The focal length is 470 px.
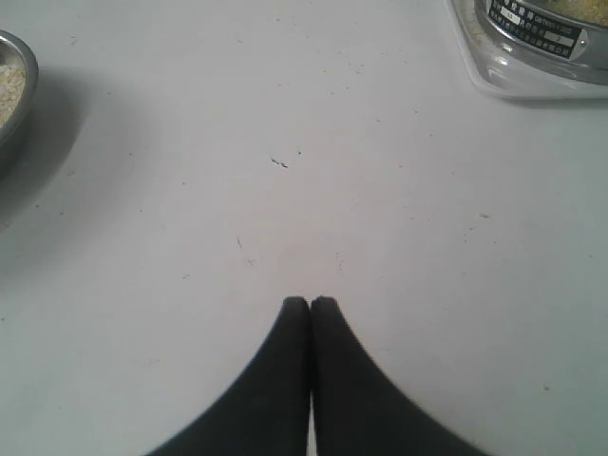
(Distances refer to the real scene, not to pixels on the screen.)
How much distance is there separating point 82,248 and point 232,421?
9.45 inches

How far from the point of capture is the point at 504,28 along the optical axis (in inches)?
14.80

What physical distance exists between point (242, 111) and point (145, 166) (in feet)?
0.280

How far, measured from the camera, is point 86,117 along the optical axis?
36.0 cm

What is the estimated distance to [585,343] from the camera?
0.226 metres

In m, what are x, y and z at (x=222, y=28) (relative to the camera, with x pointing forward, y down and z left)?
(0.443, -0.169, 0.075)

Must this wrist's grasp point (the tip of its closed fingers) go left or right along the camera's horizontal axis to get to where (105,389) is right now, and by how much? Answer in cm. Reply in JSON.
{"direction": "left", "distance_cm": 9.3}

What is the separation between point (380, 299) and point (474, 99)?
0.641 feet

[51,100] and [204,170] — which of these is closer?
[204,170]

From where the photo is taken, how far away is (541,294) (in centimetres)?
24.5

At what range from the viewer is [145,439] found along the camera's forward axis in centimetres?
20.5

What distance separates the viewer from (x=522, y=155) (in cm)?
31.6

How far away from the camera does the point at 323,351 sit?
0.089 m

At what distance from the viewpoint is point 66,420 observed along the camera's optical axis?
212 millimetres

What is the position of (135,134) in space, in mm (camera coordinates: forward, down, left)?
(344, -53, 122)

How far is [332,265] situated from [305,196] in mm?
56

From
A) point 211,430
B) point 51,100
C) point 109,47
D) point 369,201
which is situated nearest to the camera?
point 211,430

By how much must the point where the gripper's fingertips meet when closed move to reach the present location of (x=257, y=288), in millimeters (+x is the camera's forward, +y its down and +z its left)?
(133, 12, 26)

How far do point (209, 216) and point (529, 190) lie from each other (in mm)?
200

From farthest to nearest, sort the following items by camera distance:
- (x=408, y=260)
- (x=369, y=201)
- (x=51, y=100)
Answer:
(x=51, y=100), (x=369, y=201), (x=408, y=260)

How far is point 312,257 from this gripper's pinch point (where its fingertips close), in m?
0.145

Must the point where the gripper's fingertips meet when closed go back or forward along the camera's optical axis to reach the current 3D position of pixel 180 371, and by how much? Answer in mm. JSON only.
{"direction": "forward", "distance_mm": 104}

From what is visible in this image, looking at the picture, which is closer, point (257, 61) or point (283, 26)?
point (257, 61)

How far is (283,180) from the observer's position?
1.009 feet

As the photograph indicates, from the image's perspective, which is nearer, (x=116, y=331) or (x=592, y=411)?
(x=592, y=411)

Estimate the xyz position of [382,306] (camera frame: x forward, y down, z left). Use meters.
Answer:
(0.242, 0.051, -0.041)

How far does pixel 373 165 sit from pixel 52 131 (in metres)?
0.238
